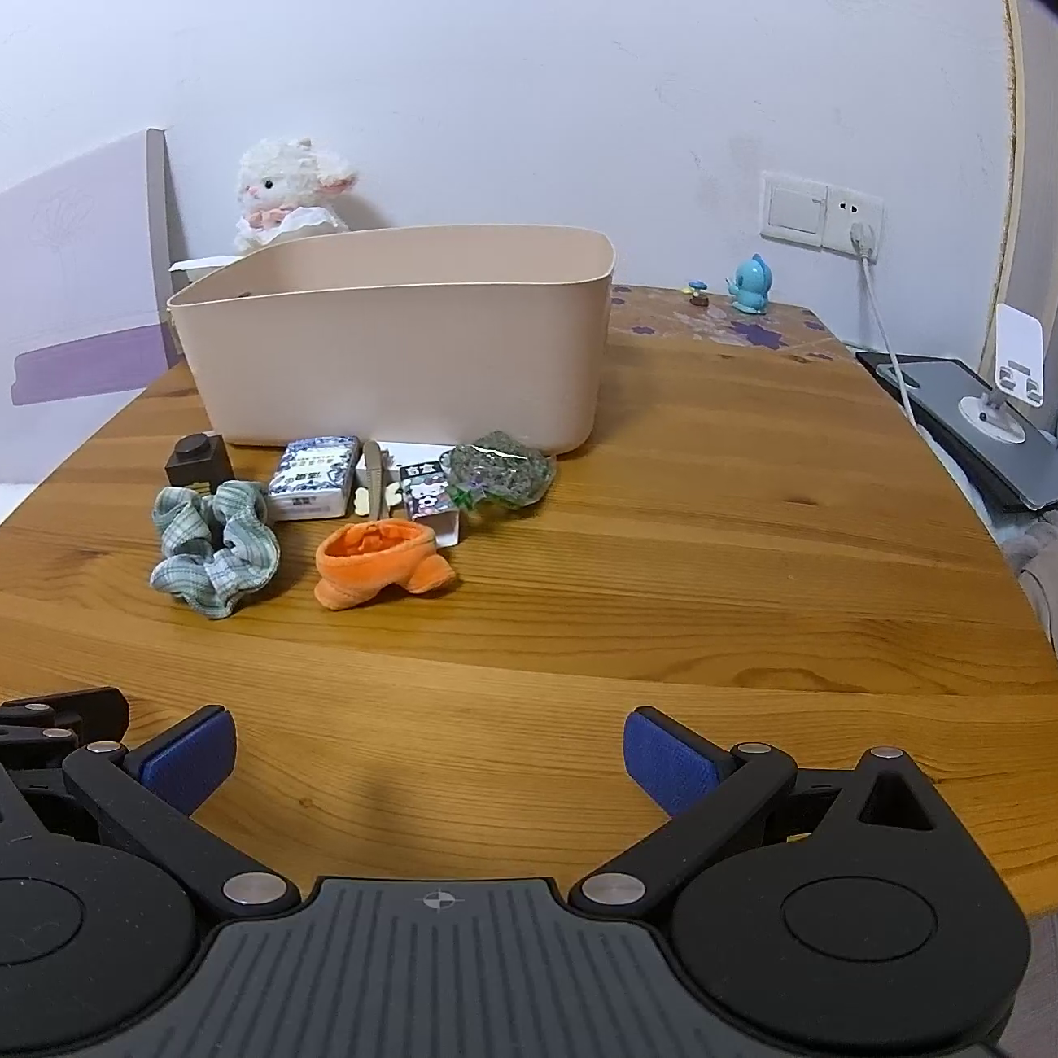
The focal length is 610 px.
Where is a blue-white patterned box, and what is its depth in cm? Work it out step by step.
Pixel: (315, 476)
Opposite edges: (268, 482), (354, 476)
Apparent size = sqrt((354 - 268)^2 + (482 - 476)^2) = 86 px
Physical size: about 5.2 cm
Depth = focal length * physical size / apparent size = 610 * 5.2 / 86 = 36.9 cm
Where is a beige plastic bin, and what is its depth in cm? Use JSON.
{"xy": [403, 350], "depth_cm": 33.4}
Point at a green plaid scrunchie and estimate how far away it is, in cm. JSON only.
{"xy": [213, 546], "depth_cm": 31.3}
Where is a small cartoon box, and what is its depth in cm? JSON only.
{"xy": [431, 494], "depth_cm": 32.0}
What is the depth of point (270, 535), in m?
0.295
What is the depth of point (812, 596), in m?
0.273
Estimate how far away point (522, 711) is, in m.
0.243
